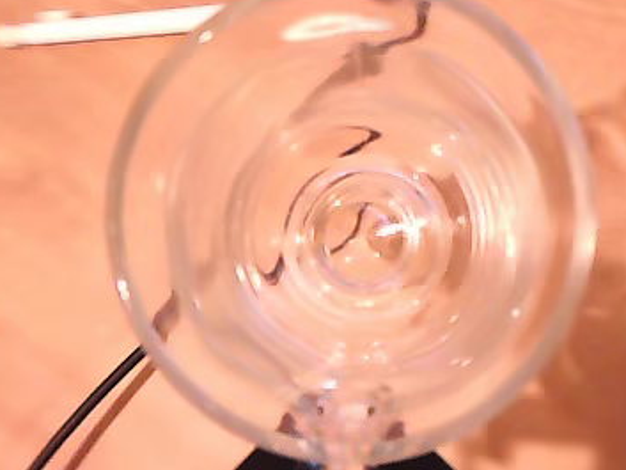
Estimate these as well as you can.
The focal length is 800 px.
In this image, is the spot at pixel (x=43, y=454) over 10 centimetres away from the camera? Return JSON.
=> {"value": true}
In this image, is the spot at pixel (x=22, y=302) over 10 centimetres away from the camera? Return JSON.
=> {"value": true}
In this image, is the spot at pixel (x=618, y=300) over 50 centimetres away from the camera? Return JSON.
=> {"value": false}
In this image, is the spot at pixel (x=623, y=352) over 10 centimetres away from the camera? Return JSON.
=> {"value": true}
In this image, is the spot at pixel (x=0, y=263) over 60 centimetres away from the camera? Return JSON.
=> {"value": false}
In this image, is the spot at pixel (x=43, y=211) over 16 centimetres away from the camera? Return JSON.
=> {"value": true}
